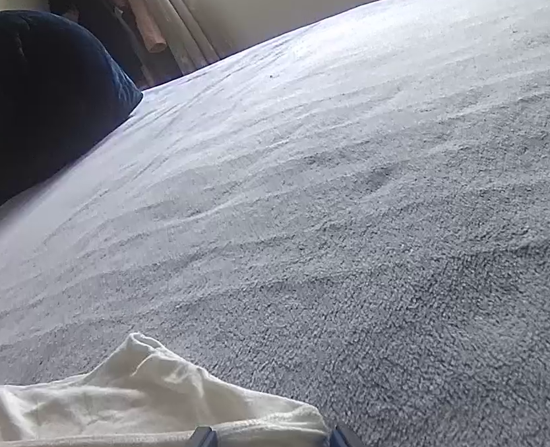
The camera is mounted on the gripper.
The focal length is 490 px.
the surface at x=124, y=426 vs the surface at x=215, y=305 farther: surface at x=215, y=305
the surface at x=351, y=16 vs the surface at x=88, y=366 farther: surface at x=351, y=16
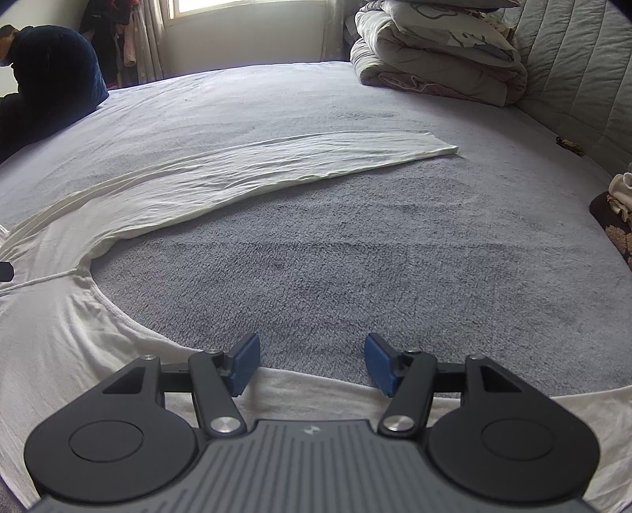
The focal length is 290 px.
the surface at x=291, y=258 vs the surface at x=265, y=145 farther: surface at x=265, y=145
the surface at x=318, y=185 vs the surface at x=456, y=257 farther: surface at x=318, y=185
